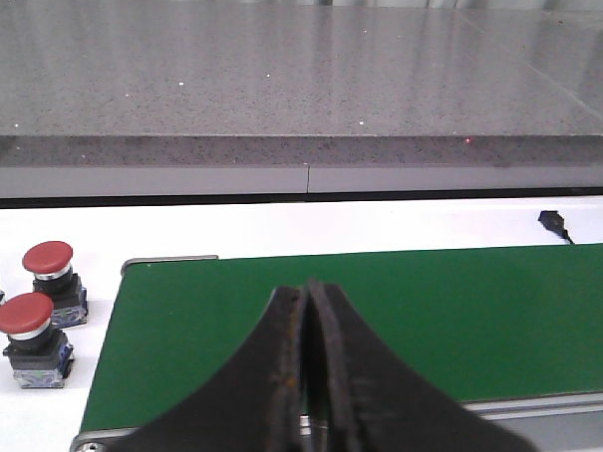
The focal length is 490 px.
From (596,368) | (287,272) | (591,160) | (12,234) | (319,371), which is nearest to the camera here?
(319,371)

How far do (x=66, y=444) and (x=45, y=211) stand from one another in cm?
31.1

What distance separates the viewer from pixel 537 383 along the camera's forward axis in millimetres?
336

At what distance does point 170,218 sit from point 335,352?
1.730ft

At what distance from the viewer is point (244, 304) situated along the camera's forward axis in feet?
1.266

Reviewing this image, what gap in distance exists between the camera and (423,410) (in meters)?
0.063

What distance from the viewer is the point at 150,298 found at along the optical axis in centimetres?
38.8

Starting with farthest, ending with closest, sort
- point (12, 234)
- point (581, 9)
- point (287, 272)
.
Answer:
point (581, 9) > point (12, 234) > point (287, 272)

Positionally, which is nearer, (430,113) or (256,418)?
(256,418)

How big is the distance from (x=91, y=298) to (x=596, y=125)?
609 millimetres

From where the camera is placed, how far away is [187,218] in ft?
1.916

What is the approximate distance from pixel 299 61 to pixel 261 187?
263 millimetres

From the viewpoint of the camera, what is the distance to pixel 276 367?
0.076m

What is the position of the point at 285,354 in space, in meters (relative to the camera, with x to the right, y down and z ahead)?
(-0.003, 0.021, 0.080)

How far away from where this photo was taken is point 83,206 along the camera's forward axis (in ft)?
1.970

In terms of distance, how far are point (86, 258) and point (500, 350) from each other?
0.407 meters

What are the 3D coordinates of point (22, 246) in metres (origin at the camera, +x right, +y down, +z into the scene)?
(-0.298, 0.021, 0.533)

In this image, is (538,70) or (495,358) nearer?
(495,358)

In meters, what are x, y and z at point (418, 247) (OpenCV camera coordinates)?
(0.132, 0.024, 0.559)

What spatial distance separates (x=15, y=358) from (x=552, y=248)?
458 millimetres

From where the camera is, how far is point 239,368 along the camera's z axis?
76 millimetres

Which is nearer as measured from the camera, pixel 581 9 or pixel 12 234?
pixel 12 234

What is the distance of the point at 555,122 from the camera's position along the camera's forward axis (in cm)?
60.9
